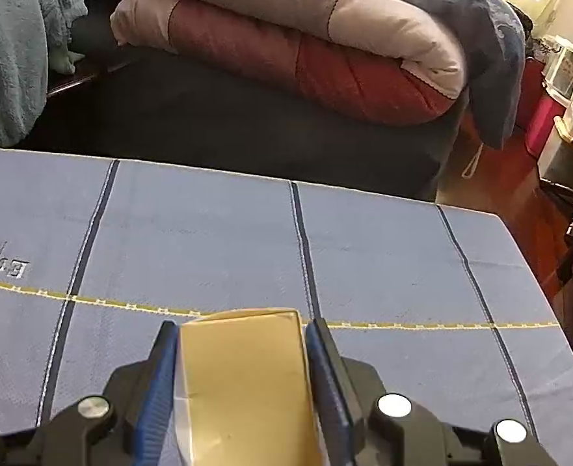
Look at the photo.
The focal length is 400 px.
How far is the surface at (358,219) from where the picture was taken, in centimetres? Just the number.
36.2
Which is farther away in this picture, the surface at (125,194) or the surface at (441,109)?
surface at (441,109)
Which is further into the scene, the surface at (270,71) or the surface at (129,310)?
surface at (270,71)
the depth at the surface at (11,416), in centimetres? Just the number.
16.4
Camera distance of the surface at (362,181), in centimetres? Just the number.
52.0
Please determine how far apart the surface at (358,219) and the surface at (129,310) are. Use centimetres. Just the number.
21.6
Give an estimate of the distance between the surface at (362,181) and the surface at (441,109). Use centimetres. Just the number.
14.5
